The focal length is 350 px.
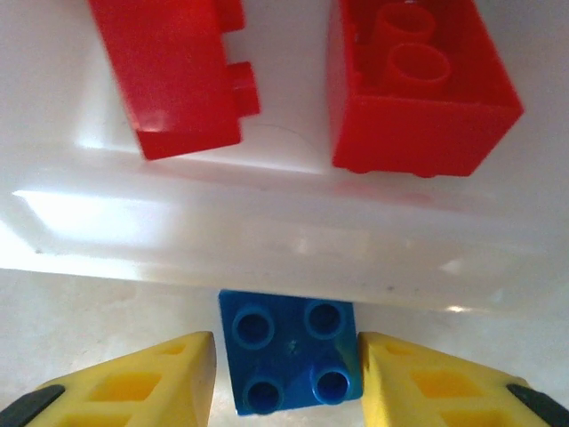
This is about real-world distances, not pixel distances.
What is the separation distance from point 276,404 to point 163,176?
0.060 metres

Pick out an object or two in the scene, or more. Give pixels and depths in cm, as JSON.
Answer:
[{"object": "desk", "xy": [80, 311], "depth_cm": 10.0}, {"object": "containers", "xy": [267, 222], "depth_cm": 5.6}, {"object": "blue brick", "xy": [289, 347], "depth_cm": 8.5}]

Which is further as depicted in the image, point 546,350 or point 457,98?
point 546,350

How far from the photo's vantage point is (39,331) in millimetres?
100

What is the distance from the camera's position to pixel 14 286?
0.325 feet

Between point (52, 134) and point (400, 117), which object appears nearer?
point (400, 117)

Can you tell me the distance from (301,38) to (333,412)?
10.8 cm

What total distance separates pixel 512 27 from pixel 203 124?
0.290 feet

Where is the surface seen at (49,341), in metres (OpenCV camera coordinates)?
(-0.068, 0.036, 0.101)

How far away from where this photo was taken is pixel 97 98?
0.289ft

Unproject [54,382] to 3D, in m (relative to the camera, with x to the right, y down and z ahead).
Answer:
(-0.044, 0.031, 0.065)

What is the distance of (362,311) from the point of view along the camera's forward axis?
103 millimetres

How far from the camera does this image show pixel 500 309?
0.344 feet

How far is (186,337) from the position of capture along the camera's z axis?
85mm

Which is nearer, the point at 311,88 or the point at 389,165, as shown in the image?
the point at 389,165

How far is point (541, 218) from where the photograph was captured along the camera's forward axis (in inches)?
4.00

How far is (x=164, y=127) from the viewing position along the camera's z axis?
6.3 centimetres

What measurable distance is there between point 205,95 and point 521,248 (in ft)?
0.322
